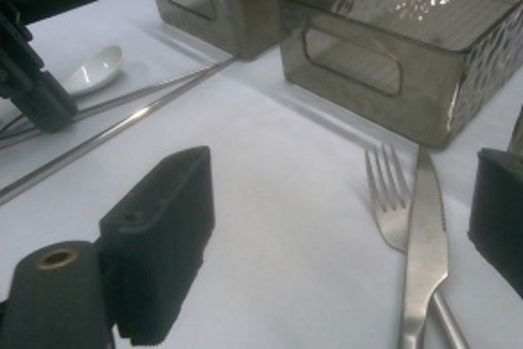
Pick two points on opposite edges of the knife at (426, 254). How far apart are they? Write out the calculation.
Physical span ≈ 1.9 cm
Opposite edges: (408, 253), (446, 256)
Span in the image = √((446 - 408)² + (256 - 253)²) = 38 px
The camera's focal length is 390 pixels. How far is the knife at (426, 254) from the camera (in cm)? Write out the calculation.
Depth = focal length × physical span / span in the image = 390 × 1.9 / 38 = 19.5 cm
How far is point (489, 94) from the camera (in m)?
0.28
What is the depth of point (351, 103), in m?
0.29
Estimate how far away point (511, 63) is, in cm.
29.4
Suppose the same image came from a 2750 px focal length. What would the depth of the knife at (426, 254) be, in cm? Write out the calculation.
Depth = focal length × physical span / span in the image = 2750 × 1.9 / 38 = 137.5 cm
